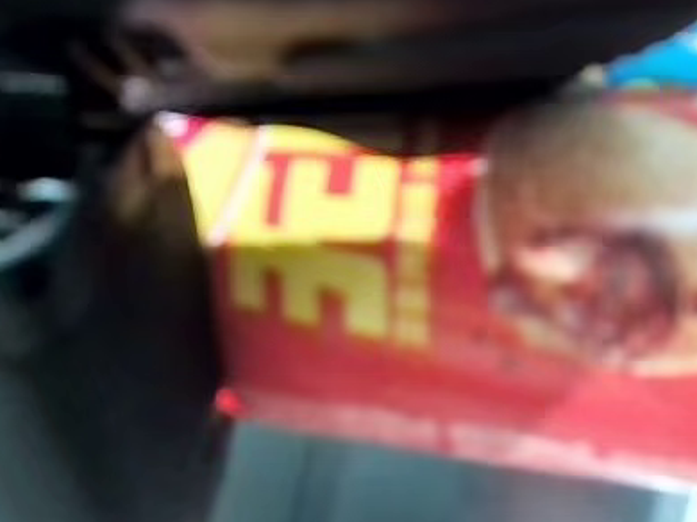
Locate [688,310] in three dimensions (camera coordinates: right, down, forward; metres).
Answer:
(0.047, 0.007, 0.072)

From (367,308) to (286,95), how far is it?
0.032 m

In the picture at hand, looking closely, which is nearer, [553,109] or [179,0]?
[179,0]

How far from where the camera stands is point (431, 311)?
7.7 cm

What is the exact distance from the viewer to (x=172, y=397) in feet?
0.252

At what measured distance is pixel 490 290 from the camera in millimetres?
76

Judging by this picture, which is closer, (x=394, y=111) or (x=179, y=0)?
(x=179, y=0)

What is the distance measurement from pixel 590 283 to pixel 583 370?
0.013 m

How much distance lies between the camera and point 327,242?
0.254 ft

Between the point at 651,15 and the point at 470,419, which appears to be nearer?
the point at 651,15

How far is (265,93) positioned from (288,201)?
1.8cm

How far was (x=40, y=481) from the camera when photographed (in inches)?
2.84

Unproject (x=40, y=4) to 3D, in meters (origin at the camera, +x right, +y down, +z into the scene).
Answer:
(-0.029, -0.024, 0.050)

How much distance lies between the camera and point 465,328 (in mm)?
77

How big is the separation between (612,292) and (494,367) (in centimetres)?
2.0

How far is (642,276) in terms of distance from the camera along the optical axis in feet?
0.241

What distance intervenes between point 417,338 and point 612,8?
4.8cm

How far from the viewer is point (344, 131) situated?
3.08 inches

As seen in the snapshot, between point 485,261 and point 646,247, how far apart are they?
0.073ft

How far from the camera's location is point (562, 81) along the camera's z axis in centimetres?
7.2

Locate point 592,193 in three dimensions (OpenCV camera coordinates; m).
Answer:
(0.035, -0.010, 0.074)
